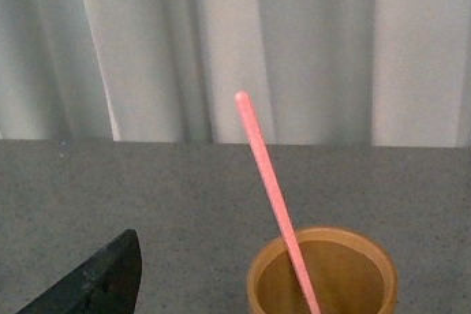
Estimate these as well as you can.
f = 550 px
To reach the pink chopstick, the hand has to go left.
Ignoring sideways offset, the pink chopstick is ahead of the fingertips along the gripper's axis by seven inches.
